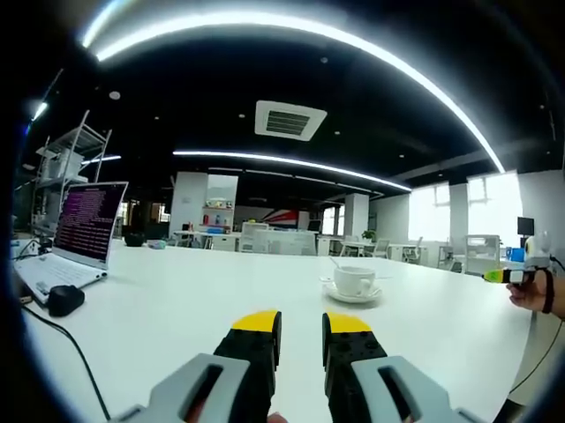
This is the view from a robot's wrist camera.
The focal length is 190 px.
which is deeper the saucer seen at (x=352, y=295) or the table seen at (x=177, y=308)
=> the saucer
